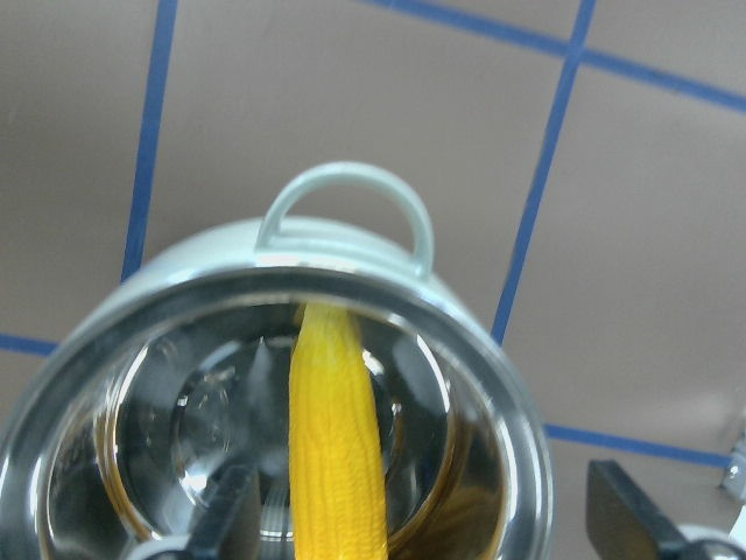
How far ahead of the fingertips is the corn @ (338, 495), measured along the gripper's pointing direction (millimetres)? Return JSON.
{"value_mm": 98}
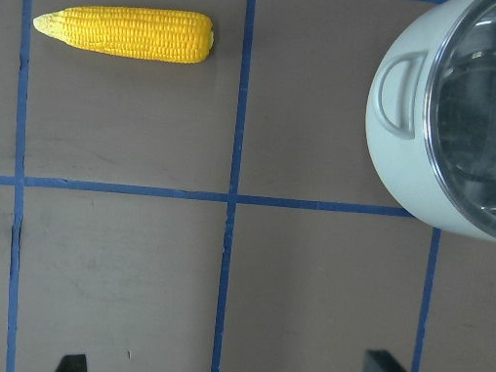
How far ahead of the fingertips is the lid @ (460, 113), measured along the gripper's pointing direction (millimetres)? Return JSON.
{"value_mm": 309}
